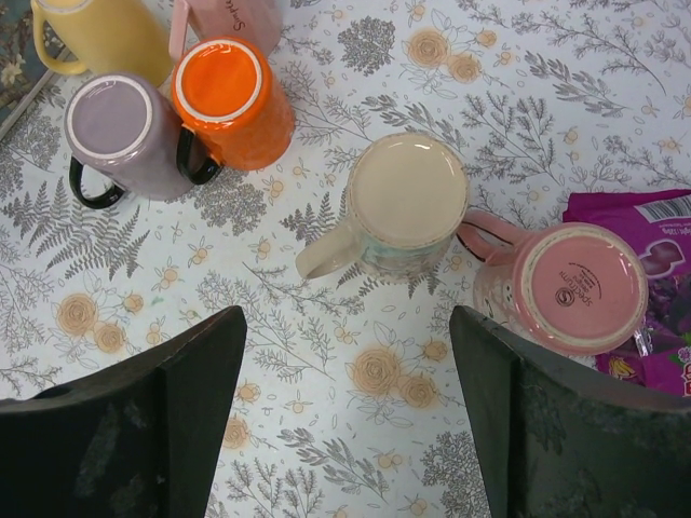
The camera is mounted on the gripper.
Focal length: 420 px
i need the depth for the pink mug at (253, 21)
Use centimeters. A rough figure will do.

Depth: 37 centimeters.

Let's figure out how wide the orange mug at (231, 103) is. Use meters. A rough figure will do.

Around 0.09 meters, I'd say.

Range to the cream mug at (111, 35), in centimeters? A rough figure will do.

The camera is 35 centimeters from the cream mug at (111, 35).

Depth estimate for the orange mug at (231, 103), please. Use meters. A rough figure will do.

0.33 meters.

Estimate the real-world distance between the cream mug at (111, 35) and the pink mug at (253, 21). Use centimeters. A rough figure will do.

They're about 12 centimeters apart.

